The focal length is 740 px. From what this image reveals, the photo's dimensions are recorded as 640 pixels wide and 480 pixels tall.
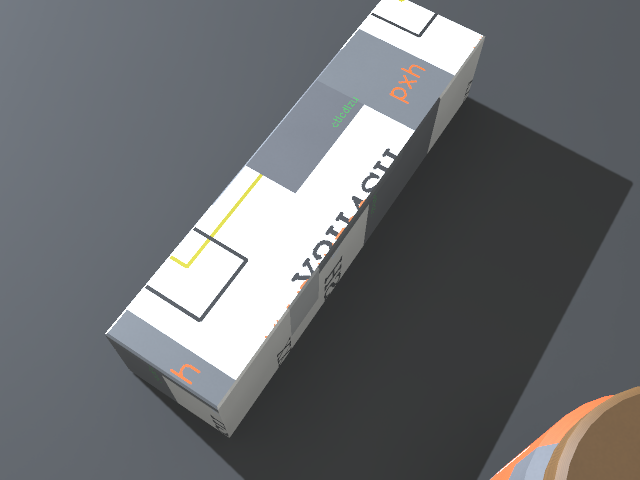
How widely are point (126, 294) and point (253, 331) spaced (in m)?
0.075

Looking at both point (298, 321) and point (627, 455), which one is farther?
point (298, 321)

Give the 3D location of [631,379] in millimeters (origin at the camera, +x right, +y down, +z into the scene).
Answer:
(119, 53, 284)

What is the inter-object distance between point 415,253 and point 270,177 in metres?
0.072

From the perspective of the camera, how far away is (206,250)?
262mm

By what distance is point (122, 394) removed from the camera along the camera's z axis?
279mm

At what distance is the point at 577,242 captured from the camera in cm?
31.1

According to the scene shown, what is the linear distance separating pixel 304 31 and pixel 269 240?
0.142m

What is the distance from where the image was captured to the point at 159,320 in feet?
0.820

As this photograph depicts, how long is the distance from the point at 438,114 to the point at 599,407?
0.162 metres

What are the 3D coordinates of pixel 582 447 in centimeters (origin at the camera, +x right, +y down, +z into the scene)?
(6.0, 4.7, 16.9)

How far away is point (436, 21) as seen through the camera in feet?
1.028

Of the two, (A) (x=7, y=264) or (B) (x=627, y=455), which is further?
(A) (x=7, y=264)

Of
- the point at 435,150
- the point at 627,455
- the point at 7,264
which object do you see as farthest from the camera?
the point at 435,150

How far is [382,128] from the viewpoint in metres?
0.288

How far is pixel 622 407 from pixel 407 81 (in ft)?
0.542

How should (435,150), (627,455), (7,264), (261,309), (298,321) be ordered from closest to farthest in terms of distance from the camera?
(627,455), (261,309), (298,321), (7,264), (435,150)

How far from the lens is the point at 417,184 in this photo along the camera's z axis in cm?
32.3

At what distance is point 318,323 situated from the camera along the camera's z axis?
29.3 centimetres

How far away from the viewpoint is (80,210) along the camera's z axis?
12.42 inches

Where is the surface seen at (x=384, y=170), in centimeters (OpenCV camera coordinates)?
(2.4, -2.6, 27.9)

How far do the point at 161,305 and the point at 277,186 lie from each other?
61mm
